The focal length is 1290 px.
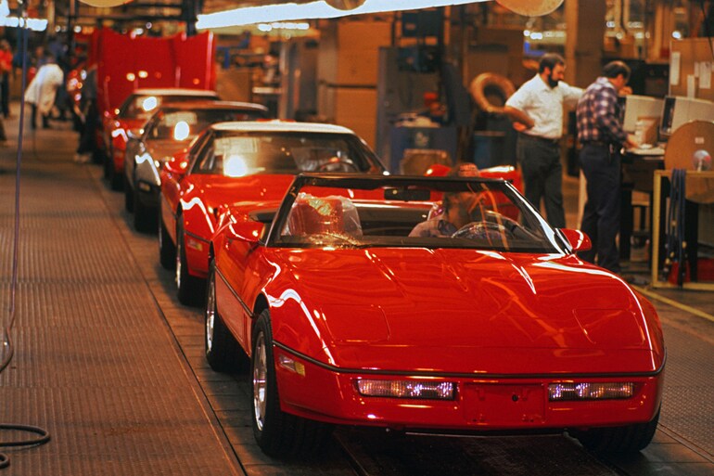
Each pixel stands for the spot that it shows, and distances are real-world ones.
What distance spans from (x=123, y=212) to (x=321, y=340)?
11.5 metres

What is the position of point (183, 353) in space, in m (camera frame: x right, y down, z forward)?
(-1.14, 0.76, 8.49)

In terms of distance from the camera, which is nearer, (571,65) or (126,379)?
(126,379)

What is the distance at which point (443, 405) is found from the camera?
5.27 meters

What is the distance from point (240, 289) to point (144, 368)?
1369 millimetres

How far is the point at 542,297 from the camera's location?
5.94 metres

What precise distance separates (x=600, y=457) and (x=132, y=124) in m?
12.8

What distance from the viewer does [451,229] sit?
23.4 feet

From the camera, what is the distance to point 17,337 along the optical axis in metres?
8.78

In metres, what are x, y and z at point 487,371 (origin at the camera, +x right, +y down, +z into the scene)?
(0.53, 0.55, 5.28)

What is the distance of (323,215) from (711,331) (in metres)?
4.19

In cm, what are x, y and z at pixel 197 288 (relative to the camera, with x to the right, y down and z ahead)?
(-125, 39, 1010)

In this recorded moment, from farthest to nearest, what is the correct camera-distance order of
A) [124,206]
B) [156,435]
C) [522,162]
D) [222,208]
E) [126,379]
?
1. [124,206]
2. [522,162]
3. [222,208]
4. [126,379]
5. [156,435]

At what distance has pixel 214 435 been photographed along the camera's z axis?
21.2 feet

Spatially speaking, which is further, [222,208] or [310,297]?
[222,208]

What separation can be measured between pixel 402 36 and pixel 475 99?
294 centimetres

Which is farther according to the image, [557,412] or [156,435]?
[156,435]

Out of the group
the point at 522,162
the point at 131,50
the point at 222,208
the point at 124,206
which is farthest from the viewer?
the point at 131,50

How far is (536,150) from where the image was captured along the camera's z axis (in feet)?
43.0

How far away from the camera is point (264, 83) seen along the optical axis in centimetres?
4175

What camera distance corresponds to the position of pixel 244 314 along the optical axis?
6664 millimetres

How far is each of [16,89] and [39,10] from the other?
6.98 metres

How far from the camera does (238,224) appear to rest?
7.03 m
